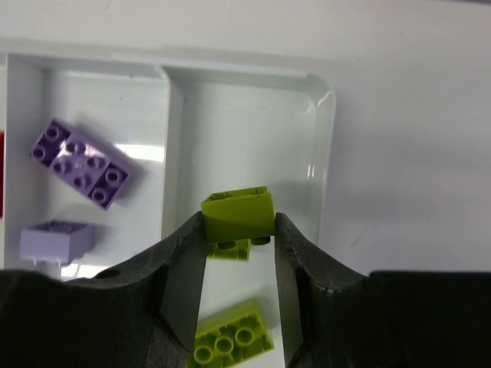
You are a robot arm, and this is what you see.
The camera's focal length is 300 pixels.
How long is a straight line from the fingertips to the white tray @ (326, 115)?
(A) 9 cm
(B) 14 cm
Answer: A
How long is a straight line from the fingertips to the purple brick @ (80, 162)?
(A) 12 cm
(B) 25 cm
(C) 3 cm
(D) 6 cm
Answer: A
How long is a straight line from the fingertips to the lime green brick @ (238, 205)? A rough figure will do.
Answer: 2 cm.
